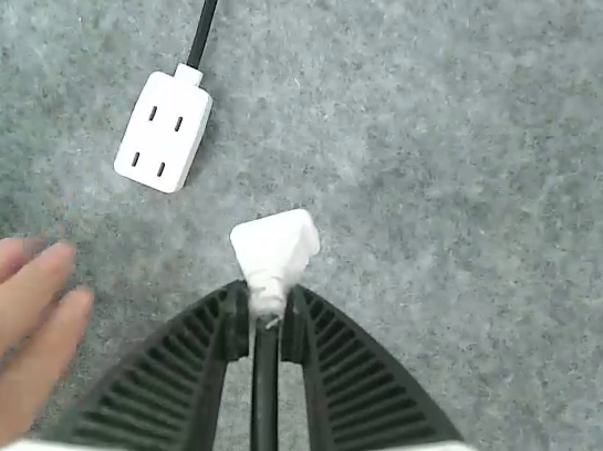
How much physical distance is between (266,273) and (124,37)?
6.17 inches

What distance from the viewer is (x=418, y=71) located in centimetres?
24.2

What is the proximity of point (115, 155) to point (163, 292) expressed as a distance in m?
0.07

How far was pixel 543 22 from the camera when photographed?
0.24 m

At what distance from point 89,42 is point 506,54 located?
0.20m

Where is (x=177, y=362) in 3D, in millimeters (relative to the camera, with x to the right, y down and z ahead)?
(-24, 27, 97)

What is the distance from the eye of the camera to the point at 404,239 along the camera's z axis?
253mm

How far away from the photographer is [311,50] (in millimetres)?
237

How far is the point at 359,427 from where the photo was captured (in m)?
0.09

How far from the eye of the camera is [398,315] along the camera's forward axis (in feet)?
0.84

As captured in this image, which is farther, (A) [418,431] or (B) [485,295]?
(B) [485,295]

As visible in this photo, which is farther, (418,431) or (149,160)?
(149,160)

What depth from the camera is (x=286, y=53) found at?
23.7 cm

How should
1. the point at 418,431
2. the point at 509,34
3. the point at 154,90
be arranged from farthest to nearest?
the point at 509,34 → the point at 154,90 → the point at 418,431

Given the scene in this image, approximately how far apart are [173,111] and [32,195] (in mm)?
83

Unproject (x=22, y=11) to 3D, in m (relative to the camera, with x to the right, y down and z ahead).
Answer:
(-0.128, -0.098, 0.228)

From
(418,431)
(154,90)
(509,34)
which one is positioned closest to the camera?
(418,431)

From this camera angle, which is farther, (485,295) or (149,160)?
(485,295)

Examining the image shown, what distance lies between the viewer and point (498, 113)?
248mm

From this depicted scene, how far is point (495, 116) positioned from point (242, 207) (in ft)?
0.43

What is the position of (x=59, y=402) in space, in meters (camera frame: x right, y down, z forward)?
(-0.122, 0.090, 0.254)

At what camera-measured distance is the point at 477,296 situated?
25.9cm

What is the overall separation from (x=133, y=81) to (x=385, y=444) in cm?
20.7
